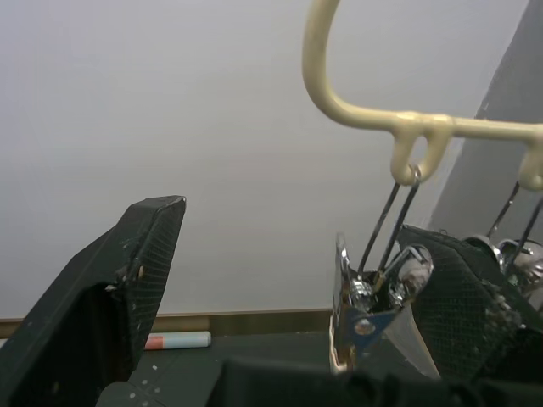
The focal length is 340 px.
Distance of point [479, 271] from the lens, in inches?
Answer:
2.9 in, roughly.
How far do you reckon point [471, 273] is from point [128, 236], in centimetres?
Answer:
approx 7.5 cm
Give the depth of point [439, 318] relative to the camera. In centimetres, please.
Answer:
That's 8.2 cm.
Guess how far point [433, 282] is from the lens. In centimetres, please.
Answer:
Point [433, 282] sits about 8.7 cm away.
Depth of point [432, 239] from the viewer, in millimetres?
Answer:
About 89 mm.
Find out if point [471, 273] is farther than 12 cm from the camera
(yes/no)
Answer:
no
